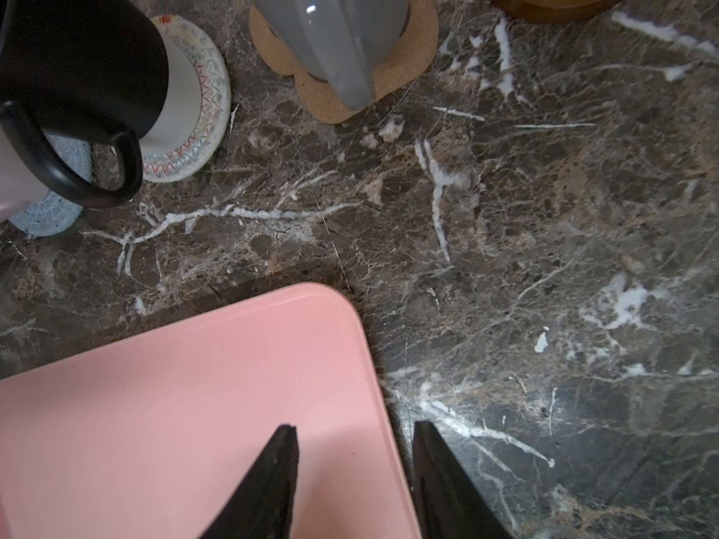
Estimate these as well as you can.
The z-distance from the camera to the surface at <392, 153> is 7.3 inches.
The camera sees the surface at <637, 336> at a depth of 6.5 inches.
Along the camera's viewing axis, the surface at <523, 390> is 7.1 inches out.
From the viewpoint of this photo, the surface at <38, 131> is 4.9 inches away.
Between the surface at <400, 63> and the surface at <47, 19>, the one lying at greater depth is the surface at <400, 63>.
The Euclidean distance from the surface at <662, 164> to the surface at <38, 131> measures 11.5 inches.
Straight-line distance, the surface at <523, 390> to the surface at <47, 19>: 10.8 inches.
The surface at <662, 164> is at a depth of 6.2 inches.
